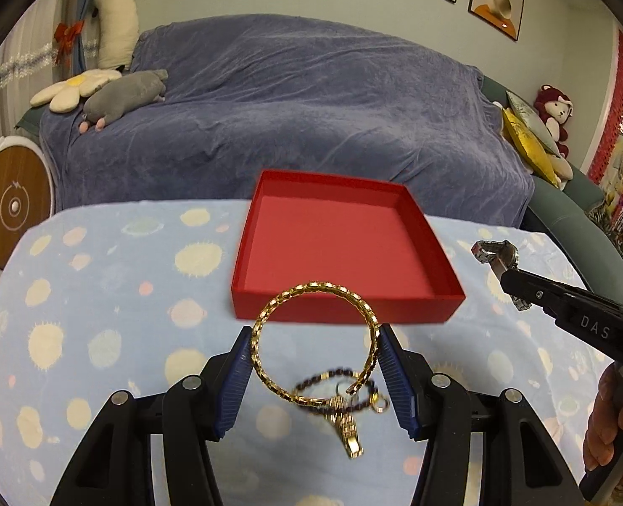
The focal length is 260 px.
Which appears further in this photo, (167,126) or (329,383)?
(167,126)

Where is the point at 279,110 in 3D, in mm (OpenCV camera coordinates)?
(-119, -521, 848)

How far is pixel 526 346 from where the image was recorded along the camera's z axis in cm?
25.3

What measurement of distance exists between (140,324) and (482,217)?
46.09 inches

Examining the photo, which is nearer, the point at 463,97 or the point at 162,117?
the point at 162,117

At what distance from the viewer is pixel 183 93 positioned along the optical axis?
965 mm

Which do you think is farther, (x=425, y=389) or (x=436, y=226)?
(x=436, y=226)

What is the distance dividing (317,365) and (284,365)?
0.099ft

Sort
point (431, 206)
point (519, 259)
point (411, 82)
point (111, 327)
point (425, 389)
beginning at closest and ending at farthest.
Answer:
point (425, 389) → point (111, 327) → point (519, 259) → point (431, 206) → point (411, 82)

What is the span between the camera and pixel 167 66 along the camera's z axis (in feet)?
3.12

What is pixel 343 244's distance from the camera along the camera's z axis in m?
0.36

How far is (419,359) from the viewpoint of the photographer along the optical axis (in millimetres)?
84

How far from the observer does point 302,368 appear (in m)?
0.22

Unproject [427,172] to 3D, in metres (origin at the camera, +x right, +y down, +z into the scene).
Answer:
(0.419, -0.299, 0.850)

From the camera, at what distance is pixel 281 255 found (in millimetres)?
326

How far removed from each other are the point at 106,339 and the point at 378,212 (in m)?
0.43

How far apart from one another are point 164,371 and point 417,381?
22.1 cm

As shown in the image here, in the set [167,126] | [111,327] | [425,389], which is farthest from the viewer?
[167,126]

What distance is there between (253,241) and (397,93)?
1155mm

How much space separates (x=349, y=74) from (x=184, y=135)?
2.567 ft

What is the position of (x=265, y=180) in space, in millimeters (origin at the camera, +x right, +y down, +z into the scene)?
(-73, -117, 402)

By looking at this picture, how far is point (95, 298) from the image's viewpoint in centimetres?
23.1

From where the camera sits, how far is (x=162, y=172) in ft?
2.49
